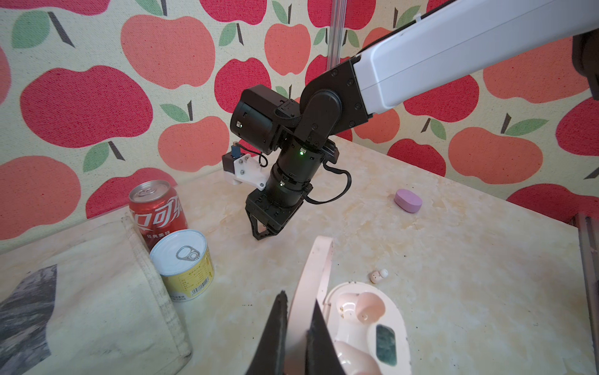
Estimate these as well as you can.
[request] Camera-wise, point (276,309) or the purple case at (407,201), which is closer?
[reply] point (276,309)
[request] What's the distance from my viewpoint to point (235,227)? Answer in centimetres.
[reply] approx. 41.8cm
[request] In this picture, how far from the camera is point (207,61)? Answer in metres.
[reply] approx. 0.517m
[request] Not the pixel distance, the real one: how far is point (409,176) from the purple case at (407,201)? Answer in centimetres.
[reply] approx. 15.7cm
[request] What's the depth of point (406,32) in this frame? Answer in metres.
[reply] approx. 0.151m
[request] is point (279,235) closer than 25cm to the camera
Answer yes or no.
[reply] no
